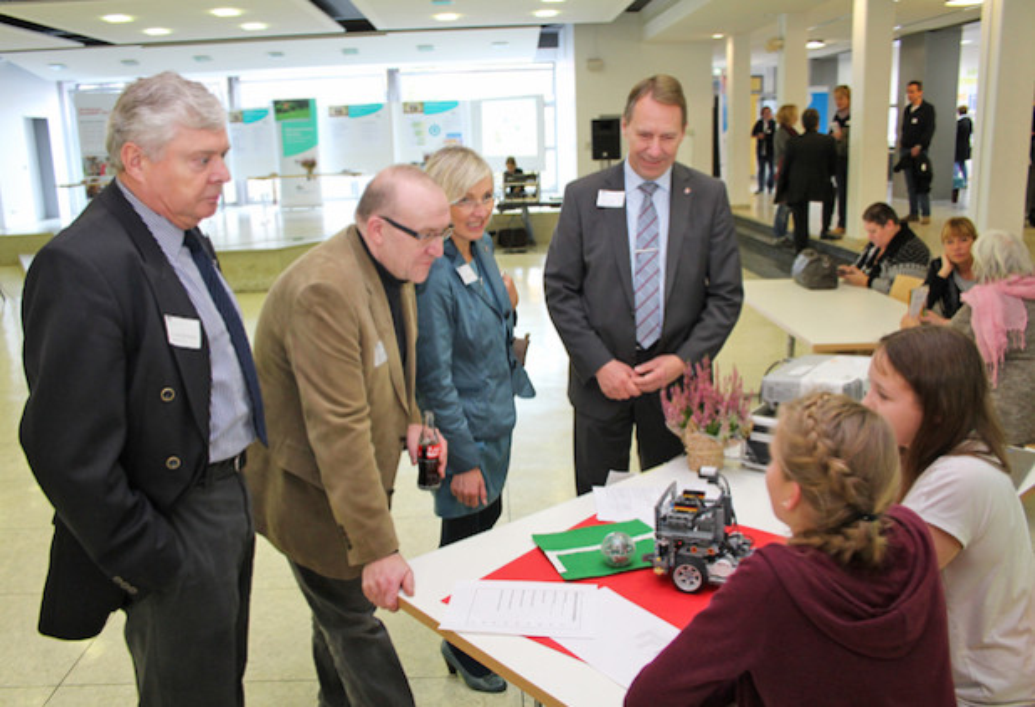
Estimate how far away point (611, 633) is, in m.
1.569
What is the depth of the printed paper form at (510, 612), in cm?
168.2
